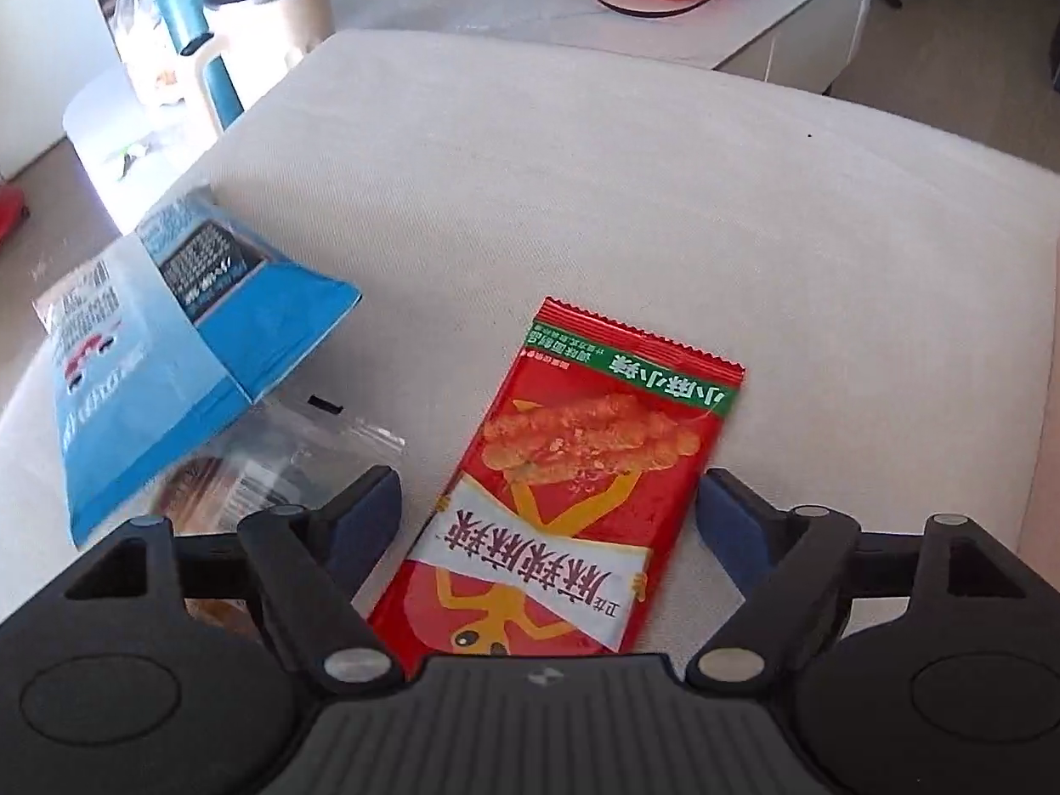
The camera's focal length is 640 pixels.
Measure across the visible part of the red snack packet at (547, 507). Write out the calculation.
Physical size ≈ 5.6 cm
Opposite edges: (457, 470), (666, 557)
Apparent size = sqrt((666 - 457)^2 + (557 - 470)^2) = 226 px
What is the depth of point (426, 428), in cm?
17.1
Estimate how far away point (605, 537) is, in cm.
14.4
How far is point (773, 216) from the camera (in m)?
0.220
